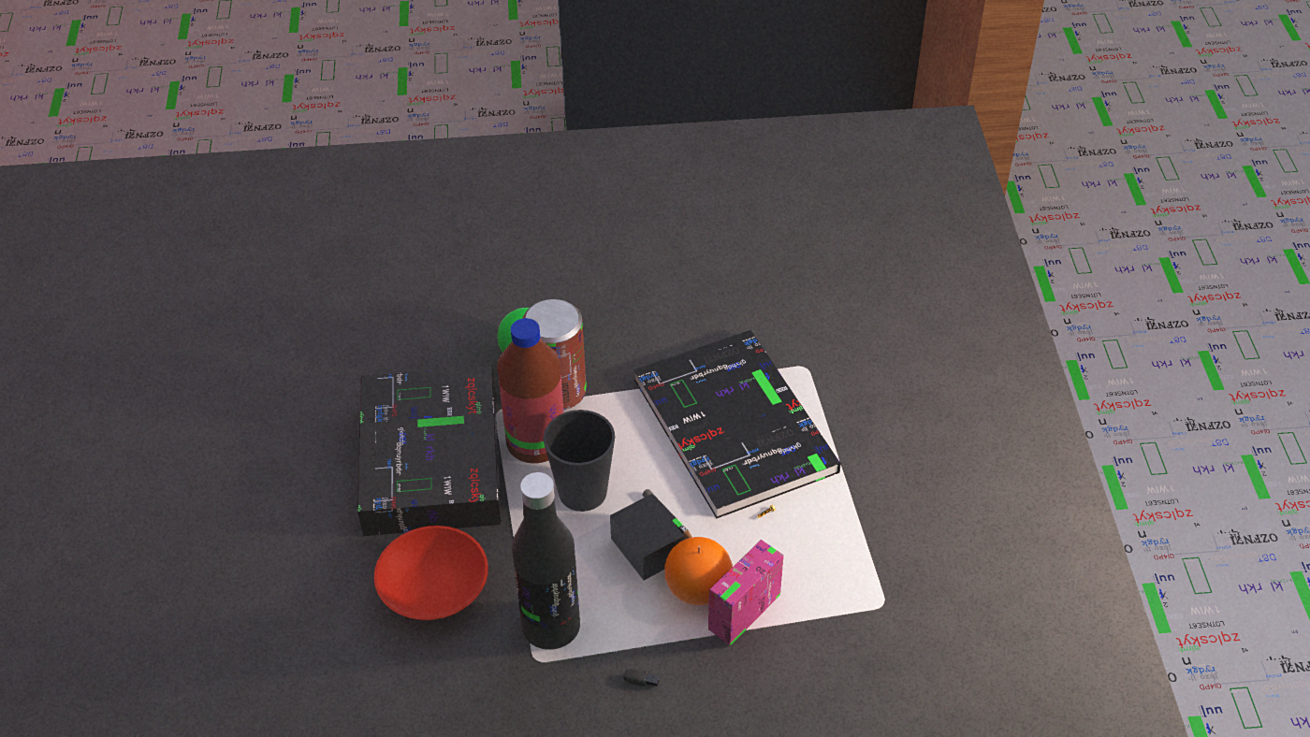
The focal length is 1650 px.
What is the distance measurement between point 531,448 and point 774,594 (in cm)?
31.6

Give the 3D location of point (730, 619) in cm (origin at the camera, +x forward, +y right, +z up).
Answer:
(162.9, 7.4, -24.8)

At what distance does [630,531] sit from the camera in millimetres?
1708

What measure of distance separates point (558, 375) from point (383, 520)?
24.0 centimetres

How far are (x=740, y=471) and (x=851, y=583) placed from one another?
6.87 inches

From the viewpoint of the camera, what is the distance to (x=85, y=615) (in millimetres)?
1694

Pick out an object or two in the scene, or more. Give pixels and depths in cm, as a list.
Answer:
- cup [580,446]: 178.1 cm
- bottle [545,569]: 155.8 cm

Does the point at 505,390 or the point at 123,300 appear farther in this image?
the point at 123,300

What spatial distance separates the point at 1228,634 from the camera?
8.875 feet

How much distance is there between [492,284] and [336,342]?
202 mm

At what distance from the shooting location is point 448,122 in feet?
11.797

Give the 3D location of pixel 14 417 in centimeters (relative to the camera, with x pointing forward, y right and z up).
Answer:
(187.4, -72.8, -5.6)

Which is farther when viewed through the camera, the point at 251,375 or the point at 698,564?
the point at 251,375

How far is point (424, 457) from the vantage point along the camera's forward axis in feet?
5.813

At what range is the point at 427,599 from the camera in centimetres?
169.9

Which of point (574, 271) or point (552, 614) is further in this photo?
point (574, 271)

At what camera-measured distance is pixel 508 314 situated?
1895mm

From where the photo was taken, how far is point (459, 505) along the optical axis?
1735 millimetres
